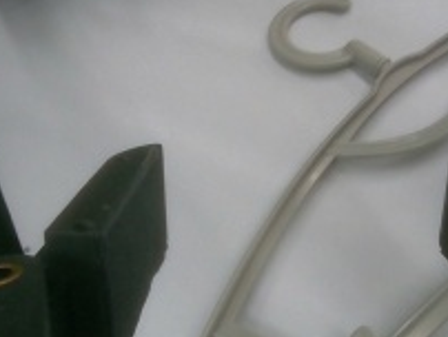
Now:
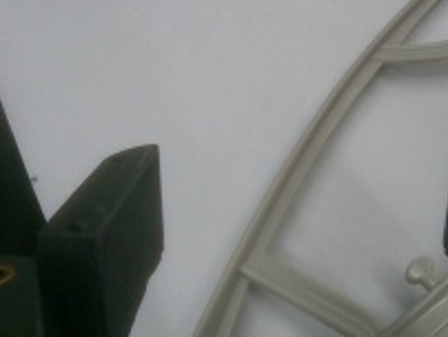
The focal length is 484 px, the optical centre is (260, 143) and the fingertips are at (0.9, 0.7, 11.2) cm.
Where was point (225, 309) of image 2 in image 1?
out of view
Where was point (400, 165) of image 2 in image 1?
[349, 245]
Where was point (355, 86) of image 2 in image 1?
[313, 174]
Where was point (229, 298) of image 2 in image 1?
out of view
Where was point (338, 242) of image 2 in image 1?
[296, 312]
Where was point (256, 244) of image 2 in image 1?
[227, 313]
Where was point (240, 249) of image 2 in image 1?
[213, 318]
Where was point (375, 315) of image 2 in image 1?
out of view
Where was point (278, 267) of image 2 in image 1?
[245, 334]
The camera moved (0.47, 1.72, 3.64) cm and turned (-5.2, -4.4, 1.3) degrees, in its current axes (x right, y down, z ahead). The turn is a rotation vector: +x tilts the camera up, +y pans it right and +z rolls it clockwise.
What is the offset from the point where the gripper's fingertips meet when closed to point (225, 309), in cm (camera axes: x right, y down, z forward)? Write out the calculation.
In image 1: out of view, so can't triangulate
Depth by eye ≈ 16.5 cm
Right of the camera = (x − centre x) × depth / focal length = (225 − 260) × 16.5 / 484 = -1.2 cm
Down from the camera = (y − centre y) × depth / focal length = (309 − 143) × 16.5 / 484 = 5.7 cm
From the fingertips = (right, down, depth) − fingertips = (-1.2, 5.7, 16.5) − (0.9, 0.7, 11.2) = (-2.1, 5.0, 5.3) cm
Between the fingers? no
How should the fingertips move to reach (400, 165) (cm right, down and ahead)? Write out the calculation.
In image 1: (349, 245)
Lens distortion: small
Corrected for the turn = (349, 245) rotated by (5.2, 4.4, -1.3) degrees = (388, 199)
Shift in y = 199 − 165 = 34 px
Pixels from centre = 199 − 143 = 56 px
Depth = (focal length × move down − pixels from centre × move ahead) / shift = (484 × 1.72 − 56 × 3.64) / 34 = (832.48 − 203.84) / 34 = 628.64 / 34 = 18.5 cm
Right of the camera = (x − centre x) × depth / focal length = (400 − 260) × 18.5 / 484 = 5.4 cm
Down from the camera = (y − centre y) × depth / focal length = (165 − 143) × 18.5 / 484 = 0.8 cm
From the fingertips = (right, down, depth) − fingertips = (5.4, 0.8, 18.5) − (0.9, 0.7, 11.2) = (4.5, 0.1, 7.3) cm
Between the fingers? no
